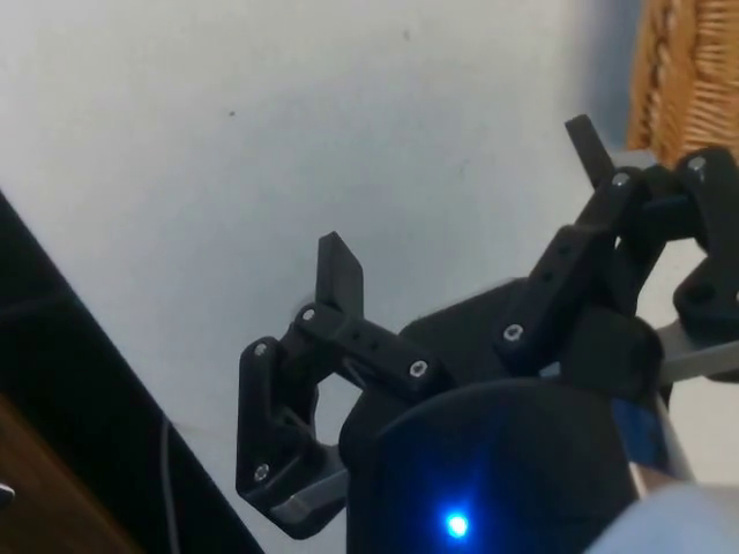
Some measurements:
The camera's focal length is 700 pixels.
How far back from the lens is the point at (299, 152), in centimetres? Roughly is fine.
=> 42 centimetres
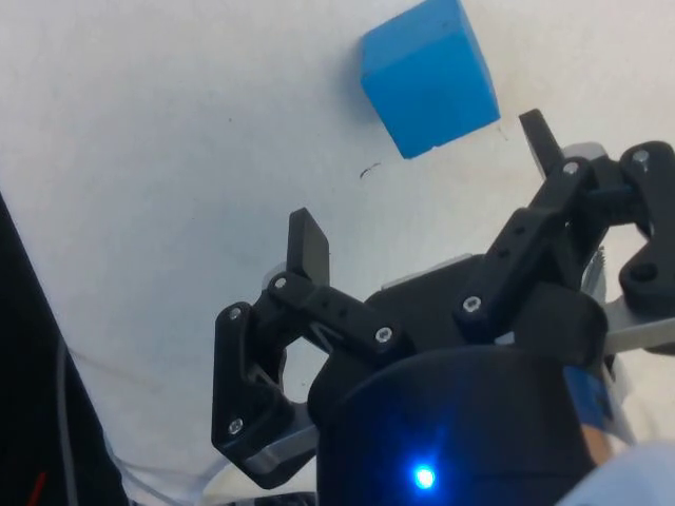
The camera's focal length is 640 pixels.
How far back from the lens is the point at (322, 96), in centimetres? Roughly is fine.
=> 35 centimetres
